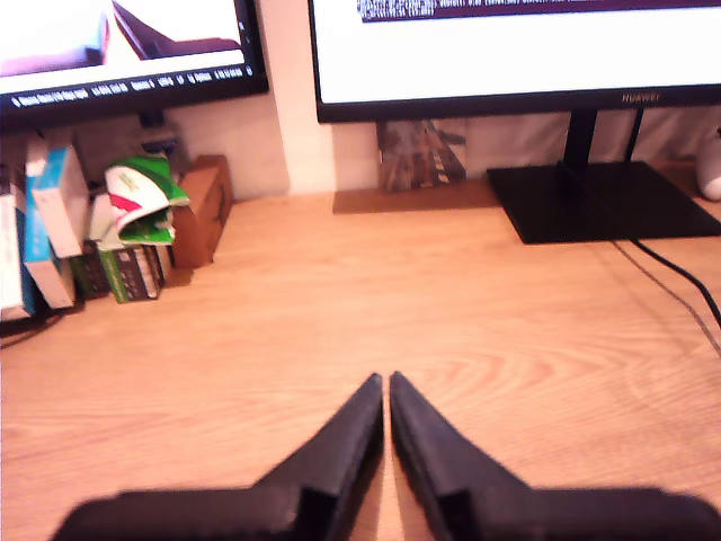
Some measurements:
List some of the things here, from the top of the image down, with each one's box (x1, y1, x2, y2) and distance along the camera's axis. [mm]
1. black computer monitor: [309, 0, 721, 242]; 427 mm
2. black computer monitor: [0, 0, 268, 132]; 402 mm
3. book: [33, 145, 89, 258]; 359 mm
4. brown box: [172, 156, 233, 268]; 436 mm
5. book: [0, 166, 35, 321]; 361 mm
6. book: [24, 176, 75, 309]; 373 mm
7. book: [69, 239, 110, 300]; 407 mm
8. book: [154, 246, 173, 286]; 442 mm

